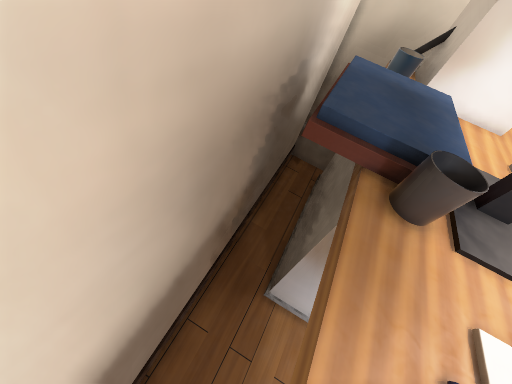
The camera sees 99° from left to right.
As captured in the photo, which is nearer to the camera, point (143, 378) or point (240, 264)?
point (143, 378)

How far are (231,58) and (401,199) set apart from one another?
34.4cm

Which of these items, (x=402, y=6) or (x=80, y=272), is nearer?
(x=80, y=272)

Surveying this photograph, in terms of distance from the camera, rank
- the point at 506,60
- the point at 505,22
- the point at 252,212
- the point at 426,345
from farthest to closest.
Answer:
the point at 252,212
the point at 506,60
the point at 505,22
the point at 426,345

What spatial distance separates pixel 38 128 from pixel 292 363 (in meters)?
1.073

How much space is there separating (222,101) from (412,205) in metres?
0.339

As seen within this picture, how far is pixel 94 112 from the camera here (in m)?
0.145

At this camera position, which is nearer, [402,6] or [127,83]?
[127,83]

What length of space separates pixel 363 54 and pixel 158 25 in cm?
125.2

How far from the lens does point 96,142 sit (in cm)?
15.7

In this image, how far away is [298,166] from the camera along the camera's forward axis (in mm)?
1611

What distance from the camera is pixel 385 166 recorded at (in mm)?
427

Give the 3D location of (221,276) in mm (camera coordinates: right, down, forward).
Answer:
(-159, 390, 1018)

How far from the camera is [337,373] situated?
0.734 ft

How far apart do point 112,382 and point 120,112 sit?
2.031ft

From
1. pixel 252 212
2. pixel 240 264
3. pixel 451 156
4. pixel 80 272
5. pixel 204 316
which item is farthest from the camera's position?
pixel 252 212

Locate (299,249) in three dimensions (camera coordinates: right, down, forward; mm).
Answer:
(160, 212, 811)

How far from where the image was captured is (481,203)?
428 millimetres

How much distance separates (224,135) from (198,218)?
18.7 cm

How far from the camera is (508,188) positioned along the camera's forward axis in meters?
0.391

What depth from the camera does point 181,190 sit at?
0.319 meters

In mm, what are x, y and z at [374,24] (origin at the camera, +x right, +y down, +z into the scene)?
(542, -766, 1007)

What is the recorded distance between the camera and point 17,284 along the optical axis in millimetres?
157
